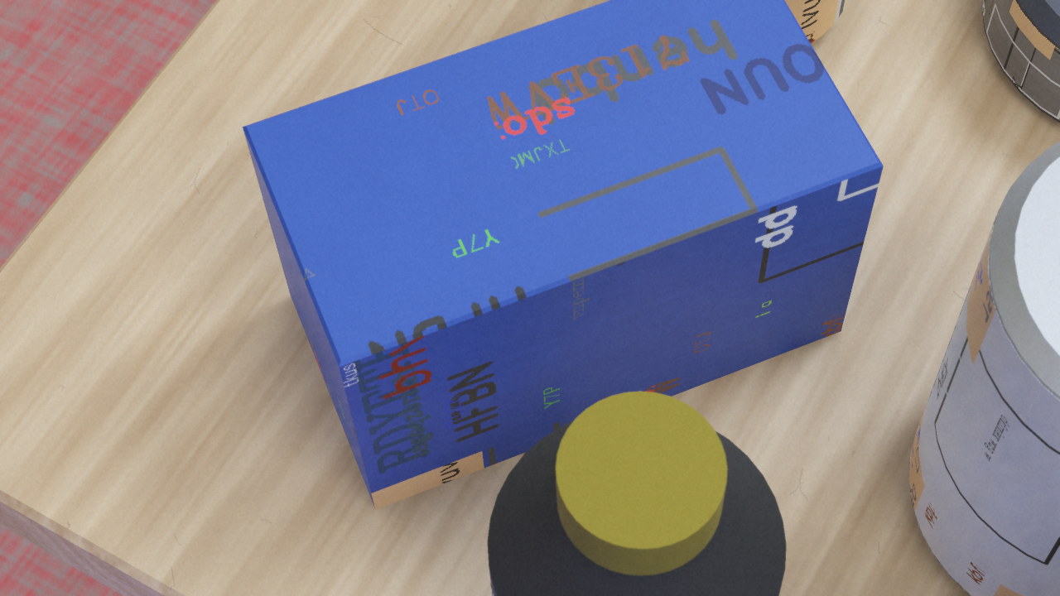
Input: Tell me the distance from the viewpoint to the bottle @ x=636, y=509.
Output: approximately 0.326 m
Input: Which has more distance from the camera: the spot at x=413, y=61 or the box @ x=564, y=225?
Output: the spot at x=413, y=61
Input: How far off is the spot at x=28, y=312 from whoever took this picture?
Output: approximately 0.481 m
